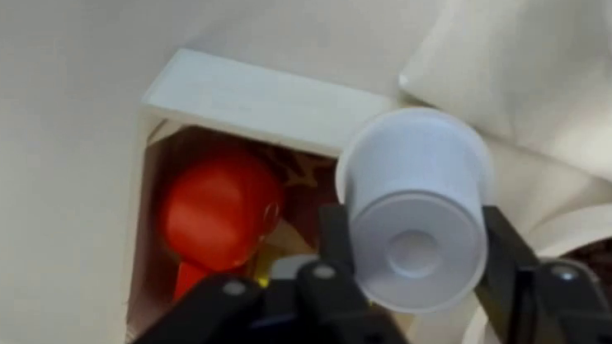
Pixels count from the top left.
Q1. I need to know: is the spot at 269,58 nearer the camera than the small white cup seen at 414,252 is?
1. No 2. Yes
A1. 1.

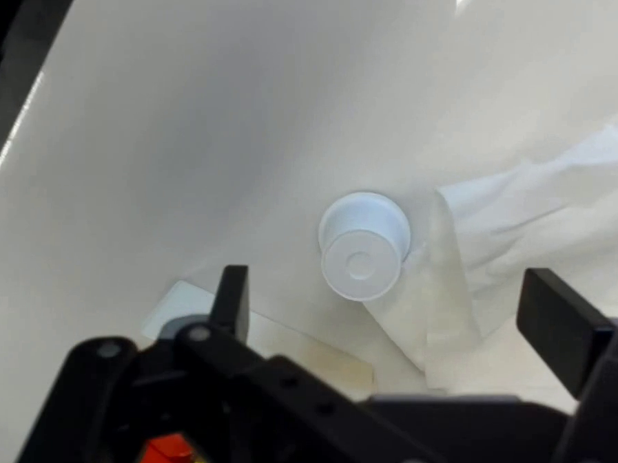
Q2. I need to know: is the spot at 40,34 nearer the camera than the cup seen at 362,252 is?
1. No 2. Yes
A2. 1.

